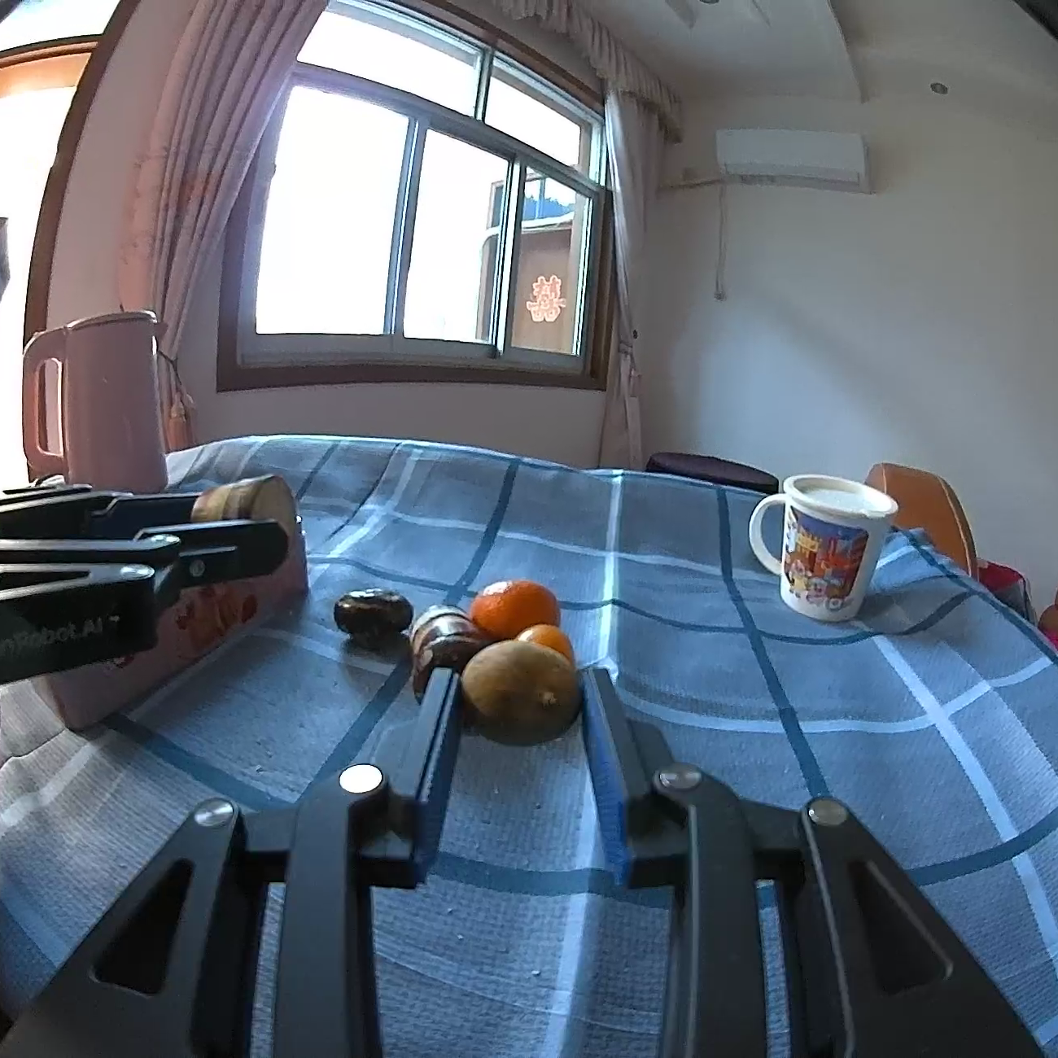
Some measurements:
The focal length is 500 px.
Operator: Estimate where the printed white mug is relative to the camera in 3D, returning x, y, z in millimeters with axes x forward, y left, z up.
Robot: 302, -229, 27
